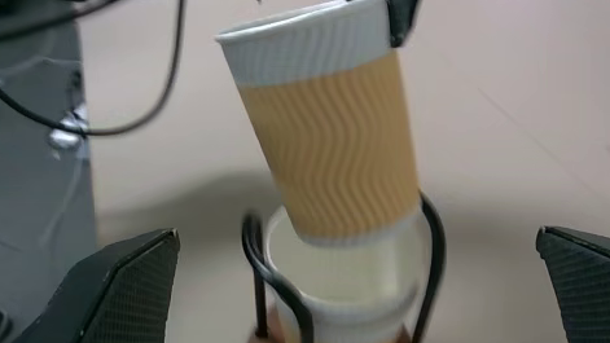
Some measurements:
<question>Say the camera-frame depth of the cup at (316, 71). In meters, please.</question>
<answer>About 0.166 meters.</answer>
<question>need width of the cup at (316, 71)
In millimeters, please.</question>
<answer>56 millimeters or so.</answer>
